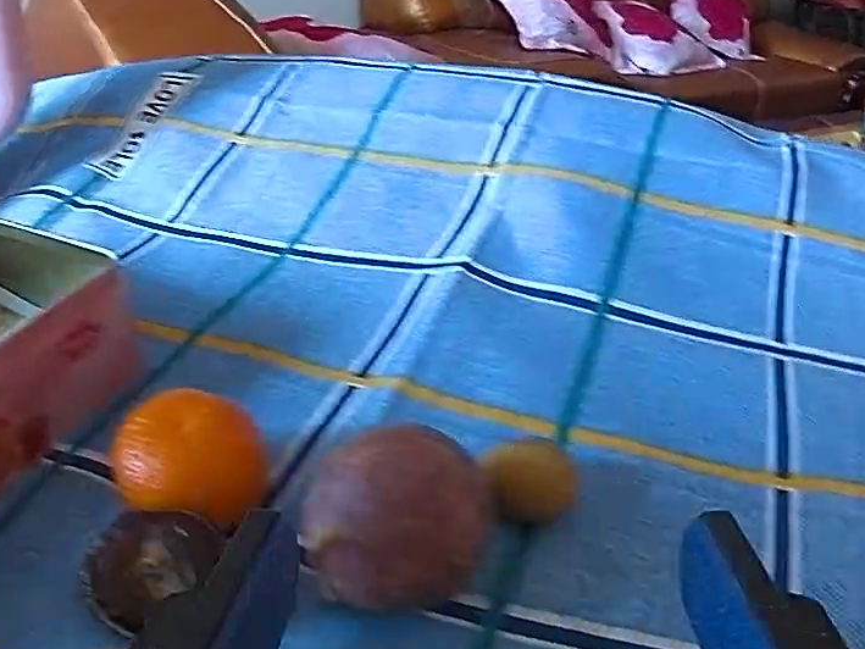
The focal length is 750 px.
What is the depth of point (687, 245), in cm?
34.4
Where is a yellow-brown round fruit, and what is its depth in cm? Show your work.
Pixel: (533, 476)
Edges: (521, 441), (547, 522)
Apparent size = sqrt((547 - 521)**2 + (522 - 441)**2) = 85 px
Actual size ~ 2.5 cm
Distance = focal length * actual size / apparent size = 750 * 2.5 / 85 = 22.1 cm
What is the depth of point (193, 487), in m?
0.19
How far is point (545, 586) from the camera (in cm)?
20.0
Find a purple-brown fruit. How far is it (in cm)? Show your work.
Pixel: (398, 514)
Edges: (395, 426), (395, 609)
Apparent size = 609 - 426 = 183 px
Actual size ~ 4.5 cm
Distance = focal length * actual size / apparent size = 750 * 4.5 / 183 = 18.4 cm
